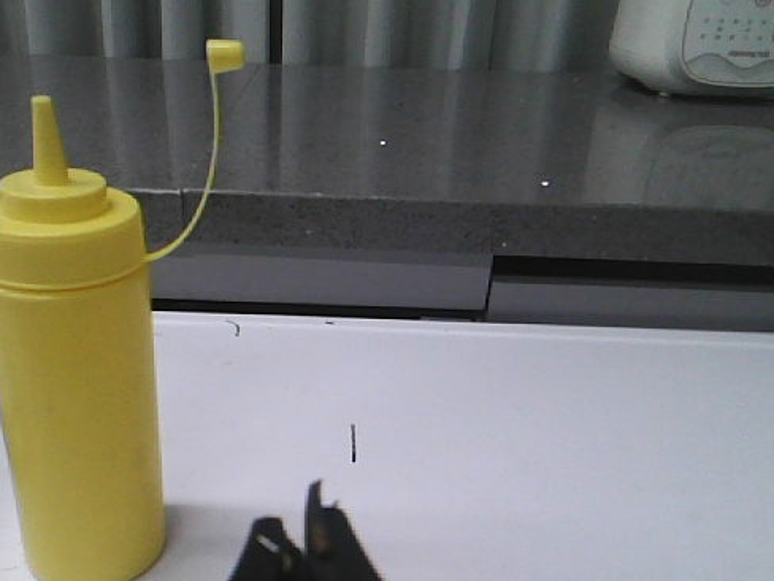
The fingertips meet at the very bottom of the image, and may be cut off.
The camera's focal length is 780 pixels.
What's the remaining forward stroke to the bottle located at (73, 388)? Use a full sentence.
The axial distance from the jaws to the bottle located at (73, 388) is 17.1 cm.

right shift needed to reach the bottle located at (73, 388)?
Nope.

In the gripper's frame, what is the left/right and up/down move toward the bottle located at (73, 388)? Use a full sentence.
Aligning the claw with the bottle located at (73, 388) in the end effector's frame takes 8.4 cm left and 4.1 cm down.

